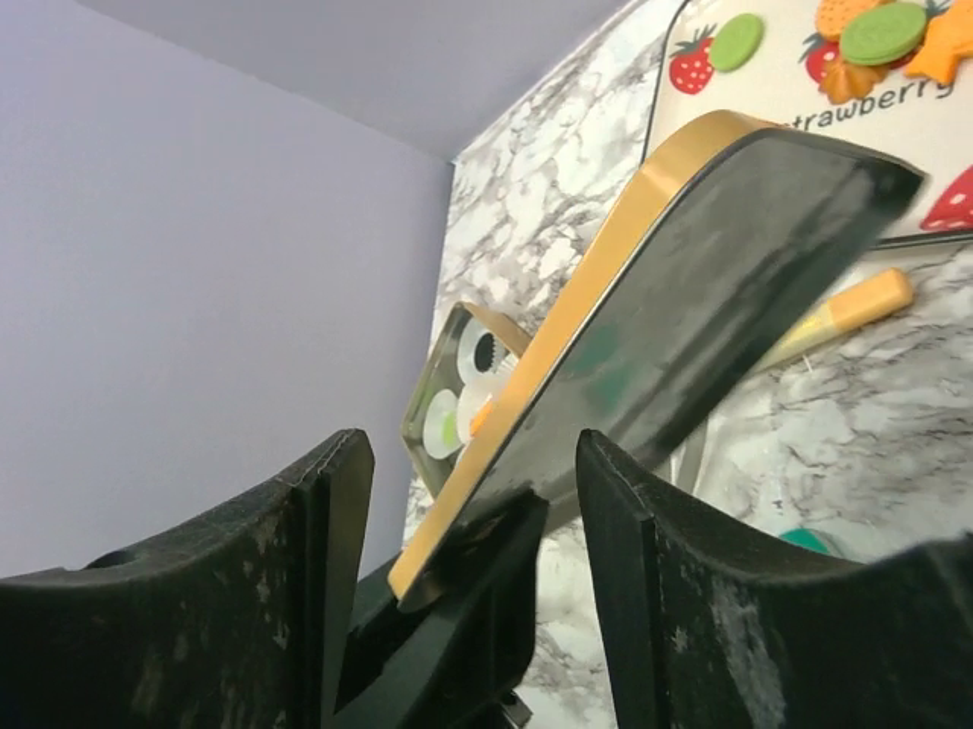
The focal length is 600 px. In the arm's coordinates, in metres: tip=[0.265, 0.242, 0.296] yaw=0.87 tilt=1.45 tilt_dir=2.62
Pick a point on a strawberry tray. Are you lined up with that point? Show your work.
Strawberry tray: pixel (917, 120)
Spot straight below the gripper: (478, 449)
Gap right in the picture ≈ 0.064 m
Gap up in the picture ≈ 0.237 m
Picture right, in the arm's axes = (cos(yaw), sin(yaw)) = (cos(0.87), sin(0.87)) = (0.645, 0.764)
Picture up, in the arm's axes = (-sin(yaw), cos(yaw)) = (-0.764, 0.645)
Move = gap right · picture right + gap up · picture up = 0.064 · (0.645, 0.764) + 0.237 · (-0.764, 0.645) = (-0.140, 0.202) m
Target = tip + move = (0.265, 0.242) + (-0.140, 0.202) = (0.125, 0.444) m
Distance to move = √((-0.140)² + 0.202²) = 0.246 m
Lined up (within 0.02 m)? 0.246 ≥ 0.02, so no
